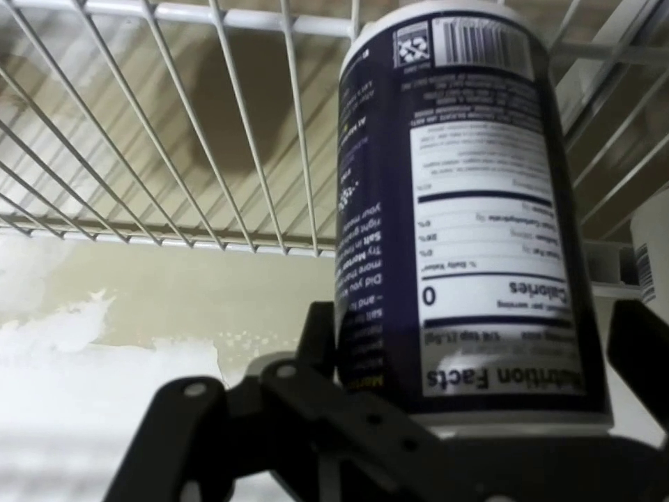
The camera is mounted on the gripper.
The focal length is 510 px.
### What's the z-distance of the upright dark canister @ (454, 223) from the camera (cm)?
12.8 cm.

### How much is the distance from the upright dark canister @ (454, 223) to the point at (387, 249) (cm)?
1.9 cm.

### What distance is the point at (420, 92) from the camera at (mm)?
143 mm.

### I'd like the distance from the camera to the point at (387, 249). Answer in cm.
13.4 cm.

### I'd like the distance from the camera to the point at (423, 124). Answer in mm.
139 mm.

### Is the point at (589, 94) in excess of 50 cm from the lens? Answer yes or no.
No.

